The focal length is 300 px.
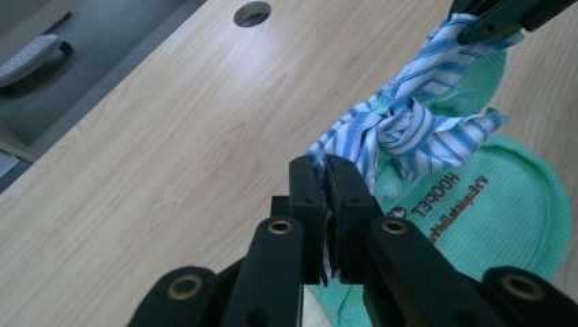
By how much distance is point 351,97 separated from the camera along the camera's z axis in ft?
0.921

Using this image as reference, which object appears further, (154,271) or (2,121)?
(2,121)

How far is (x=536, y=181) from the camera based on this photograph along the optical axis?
208mm

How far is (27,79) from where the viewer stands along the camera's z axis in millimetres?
1361

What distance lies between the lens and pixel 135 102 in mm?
340

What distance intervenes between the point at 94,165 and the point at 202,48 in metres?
0.180

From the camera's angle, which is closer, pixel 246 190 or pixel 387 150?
pixel 387 150

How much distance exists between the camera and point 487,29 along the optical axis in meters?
0.116

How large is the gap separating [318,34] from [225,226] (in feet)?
0.749

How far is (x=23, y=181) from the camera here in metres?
0.319

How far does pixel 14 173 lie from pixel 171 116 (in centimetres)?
113.6

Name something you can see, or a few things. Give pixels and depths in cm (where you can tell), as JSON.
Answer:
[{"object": "wooden table", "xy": [169, 136], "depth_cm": 30.5}, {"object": "blue-and-white striped cloth", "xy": [409, 126], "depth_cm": 10.0}, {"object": "green mesh bag", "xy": [503, 198]}]

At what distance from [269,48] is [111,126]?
19.8 cm

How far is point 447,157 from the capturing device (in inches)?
4.62

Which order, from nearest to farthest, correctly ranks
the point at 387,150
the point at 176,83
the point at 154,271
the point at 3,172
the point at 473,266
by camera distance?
the point at 387,150 < the point at 473,266 < the point at 154,271 < the point at 176,83 < the point at 3,172

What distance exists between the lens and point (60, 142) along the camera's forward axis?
1.097 ft

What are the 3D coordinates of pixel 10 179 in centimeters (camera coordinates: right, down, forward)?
(-99.6, 5.5, 104.9)

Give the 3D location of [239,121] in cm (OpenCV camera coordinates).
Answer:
(-5.0, -4.2, 29.5)
